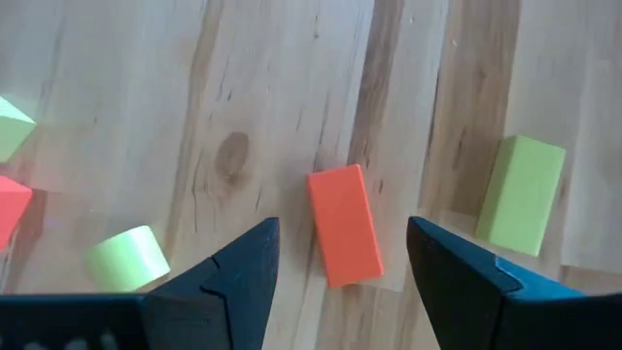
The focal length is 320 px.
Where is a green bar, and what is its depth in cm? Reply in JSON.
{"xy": [17, 124], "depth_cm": 16.8}
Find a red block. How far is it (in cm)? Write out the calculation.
Pixel: (344, 225)
Edge pixels: (331, 170), (356, 282)
Apparent span = sqrt((356 - 331)^2 + (282 - 170)^2) = 115 px
Physical span: about 6.0 cm
Depth = focal length * physical span / apparent span = 320 * 6.0 / 115 = 16.7 cm
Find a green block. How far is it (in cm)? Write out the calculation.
Pixel: (530, 159)
Edge pixels: (505, 247), (536, 140)
Apparent span = sqrt((536 - 505)^2 + (247 - 140)^2) = 111 px
Physical span: about 6.2 cm
Depth = focal length * physical span / apparent span = 320 * 6.2 / 111 = 17.9 cm
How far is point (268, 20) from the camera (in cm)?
18.8
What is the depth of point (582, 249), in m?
0.186
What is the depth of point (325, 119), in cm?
18.6
